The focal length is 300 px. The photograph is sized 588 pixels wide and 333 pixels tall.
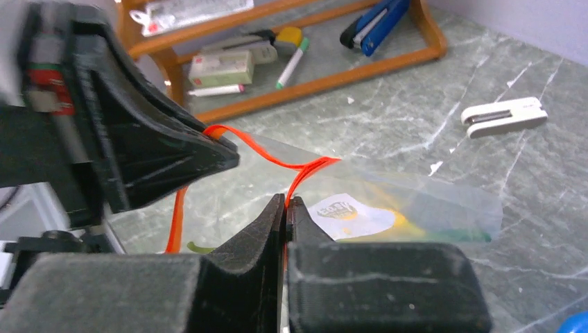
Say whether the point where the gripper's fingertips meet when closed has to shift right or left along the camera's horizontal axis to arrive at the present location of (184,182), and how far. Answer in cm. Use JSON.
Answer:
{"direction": "left", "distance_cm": 7.1}

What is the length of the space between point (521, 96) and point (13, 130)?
0.57 metres

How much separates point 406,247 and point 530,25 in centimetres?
62.1

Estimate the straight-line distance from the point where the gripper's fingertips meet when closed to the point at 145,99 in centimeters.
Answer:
9.0

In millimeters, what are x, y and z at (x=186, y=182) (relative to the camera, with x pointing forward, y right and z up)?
(202, -76, -11)

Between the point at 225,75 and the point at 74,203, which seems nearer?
the point at 74,203

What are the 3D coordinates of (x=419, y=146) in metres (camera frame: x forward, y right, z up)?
(0.455, 0.182, 0.028)

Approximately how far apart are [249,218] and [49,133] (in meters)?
0.35

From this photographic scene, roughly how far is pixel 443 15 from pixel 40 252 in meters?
0.71

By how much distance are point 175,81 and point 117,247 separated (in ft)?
1.01

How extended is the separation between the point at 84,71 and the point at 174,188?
0.10m

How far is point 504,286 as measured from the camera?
0.35 metres

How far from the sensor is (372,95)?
20.17 inches

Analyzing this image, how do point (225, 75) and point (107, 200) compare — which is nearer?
point (107, 200)

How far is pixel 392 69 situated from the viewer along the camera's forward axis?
0.53 metres

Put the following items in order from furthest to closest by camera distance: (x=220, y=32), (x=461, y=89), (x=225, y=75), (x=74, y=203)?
(x=220, y=32) > (x=225, y=75) > (x=461, y=89) > (x=74, y=203)

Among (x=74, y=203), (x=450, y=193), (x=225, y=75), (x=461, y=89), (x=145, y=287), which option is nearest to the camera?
(x=145, y=287)

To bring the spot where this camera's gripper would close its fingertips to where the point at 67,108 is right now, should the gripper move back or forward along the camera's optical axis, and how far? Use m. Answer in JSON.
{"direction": "back", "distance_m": 0.033}

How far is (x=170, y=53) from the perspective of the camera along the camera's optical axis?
57.7 centimetres

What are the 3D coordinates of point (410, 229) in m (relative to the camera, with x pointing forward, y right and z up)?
(0.401, 0.149, -0.086)

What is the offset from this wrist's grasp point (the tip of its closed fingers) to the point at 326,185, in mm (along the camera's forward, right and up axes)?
(307, 46, -12)

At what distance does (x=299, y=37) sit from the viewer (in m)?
0.56

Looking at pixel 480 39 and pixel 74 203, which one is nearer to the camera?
pixel 74 203

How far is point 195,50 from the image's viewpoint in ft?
1.99

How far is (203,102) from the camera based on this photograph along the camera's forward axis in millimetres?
559

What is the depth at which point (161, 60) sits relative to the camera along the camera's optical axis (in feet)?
1.77

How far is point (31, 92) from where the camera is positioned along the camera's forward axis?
104 millimetres
